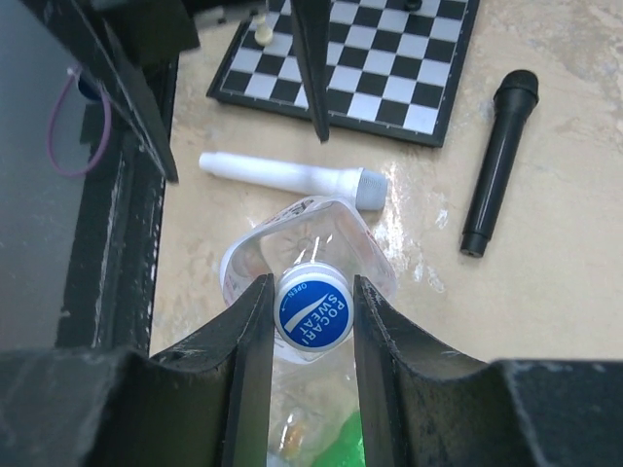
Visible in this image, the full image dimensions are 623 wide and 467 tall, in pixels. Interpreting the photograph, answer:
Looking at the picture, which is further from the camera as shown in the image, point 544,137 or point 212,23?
point 544,137

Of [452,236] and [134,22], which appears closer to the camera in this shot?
[134,22]

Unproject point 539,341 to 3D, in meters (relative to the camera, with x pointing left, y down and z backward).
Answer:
(-0.228, 0.106, -0.393)

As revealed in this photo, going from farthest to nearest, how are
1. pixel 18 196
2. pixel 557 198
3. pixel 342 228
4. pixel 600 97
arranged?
pixel 18 196
pixel 600 97
pixel 557 198
pixel 342 228

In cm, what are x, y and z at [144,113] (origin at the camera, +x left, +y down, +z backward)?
(9.1, -6.6, -19.9)

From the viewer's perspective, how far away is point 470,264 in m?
0.424

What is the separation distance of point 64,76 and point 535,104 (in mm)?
650

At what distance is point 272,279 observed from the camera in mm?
144

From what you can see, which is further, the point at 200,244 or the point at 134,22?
the point at 200,244

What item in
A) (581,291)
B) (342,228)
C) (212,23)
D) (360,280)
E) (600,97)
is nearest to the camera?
(360,280)

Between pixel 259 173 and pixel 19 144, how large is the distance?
0.364 m

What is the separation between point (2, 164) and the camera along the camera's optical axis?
0.525 m

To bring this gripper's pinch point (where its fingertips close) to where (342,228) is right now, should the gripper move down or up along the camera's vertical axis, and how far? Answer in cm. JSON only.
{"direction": "up", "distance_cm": 2.3}

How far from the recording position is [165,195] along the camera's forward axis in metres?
0.491

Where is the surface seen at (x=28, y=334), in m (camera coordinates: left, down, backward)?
(0.342, 0.112, -0.445)

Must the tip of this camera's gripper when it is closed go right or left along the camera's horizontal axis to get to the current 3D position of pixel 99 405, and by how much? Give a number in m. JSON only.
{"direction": "left", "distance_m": 0.017}

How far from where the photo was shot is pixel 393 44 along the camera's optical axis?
0.501 meters

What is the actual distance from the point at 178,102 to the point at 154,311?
29.0 centimetres

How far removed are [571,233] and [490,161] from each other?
0.399 ft

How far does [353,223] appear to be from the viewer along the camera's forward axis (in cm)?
18.8

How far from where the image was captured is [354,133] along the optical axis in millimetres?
489

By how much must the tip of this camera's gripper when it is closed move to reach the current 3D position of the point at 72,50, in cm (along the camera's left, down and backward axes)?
(11.0, -10.3, -2.1)

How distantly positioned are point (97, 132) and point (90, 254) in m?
0.177

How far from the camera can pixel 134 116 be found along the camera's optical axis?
193mm

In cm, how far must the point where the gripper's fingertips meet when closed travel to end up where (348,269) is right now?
3.4

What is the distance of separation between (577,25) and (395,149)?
1.007 feet

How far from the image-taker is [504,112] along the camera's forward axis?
44.0cm
